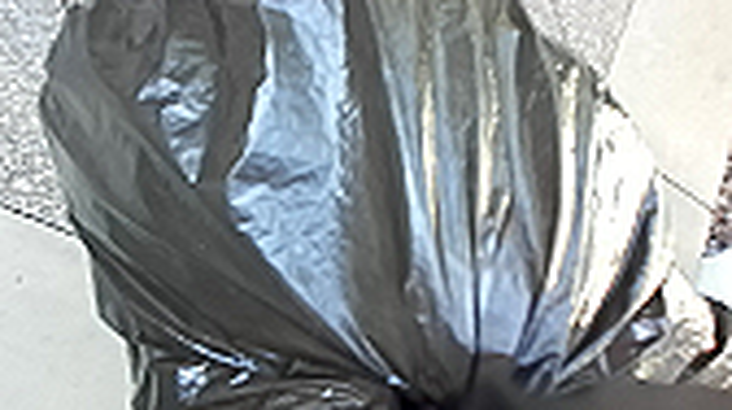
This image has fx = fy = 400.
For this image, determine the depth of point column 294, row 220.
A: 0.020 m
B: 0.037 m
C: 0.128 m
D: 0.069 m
C
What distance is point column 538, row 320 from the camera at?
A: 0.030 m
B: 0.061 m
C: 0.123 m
C
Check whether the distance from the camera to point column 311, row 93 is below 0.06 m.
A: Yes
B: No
B
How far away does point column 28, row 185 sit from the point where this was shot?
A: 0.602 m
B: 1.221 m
A
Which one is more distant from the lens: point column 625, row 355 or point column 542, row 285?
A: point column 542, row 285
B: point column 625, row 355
B
